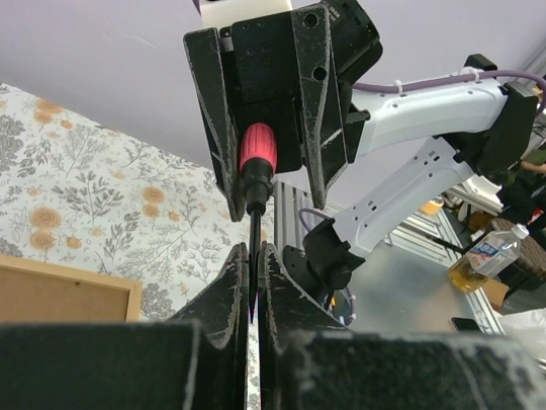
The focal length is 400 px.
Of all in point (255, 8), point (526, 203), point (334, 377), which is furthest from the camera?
point (526, 203)

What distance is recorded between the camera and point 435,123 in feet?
1.42

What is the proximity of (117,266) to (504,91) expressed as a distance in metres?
0.52

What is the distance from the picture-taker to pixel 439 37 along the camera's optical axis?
734mm

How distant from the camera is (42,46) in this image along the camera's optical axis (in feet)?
2.33

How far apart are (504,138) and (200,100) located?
0.39 metres

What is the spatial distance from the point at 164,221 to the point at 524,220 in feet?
11.87

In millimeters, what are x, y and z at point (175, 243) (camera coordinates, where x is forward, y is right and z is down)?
(627, -156, 61)

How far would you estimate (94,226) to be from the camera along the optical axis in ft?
1.88

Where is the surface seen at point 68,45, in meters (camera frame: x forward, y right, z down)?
(0.711, -0.378, -0.295)

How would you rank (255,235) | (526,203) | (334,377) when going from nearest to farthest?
(334,377) < (255,235) < (526,203)

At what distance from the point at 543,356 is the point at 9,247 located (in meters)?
1.50

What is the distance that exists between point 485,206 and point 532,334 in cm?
45.5

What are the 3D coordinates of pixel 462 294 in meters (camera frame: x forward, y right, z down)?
(0.953, 0.451, 0.212)

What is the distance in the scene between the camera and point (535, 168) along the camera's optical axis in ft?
9.67

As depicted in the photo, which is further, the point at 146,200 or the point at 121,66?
the point at 121,66

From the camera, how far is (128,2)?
0.67 meters

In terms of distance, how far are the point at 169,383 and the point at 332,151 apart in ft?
0.79

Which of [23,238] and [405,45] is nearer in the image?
[23,238]

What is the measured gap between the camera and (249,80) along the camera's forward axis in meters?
0.25

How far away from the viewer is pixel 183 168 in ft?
2.54

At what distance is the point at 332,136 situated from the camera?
254 mm

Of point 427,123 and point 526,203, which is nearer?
point 427,123
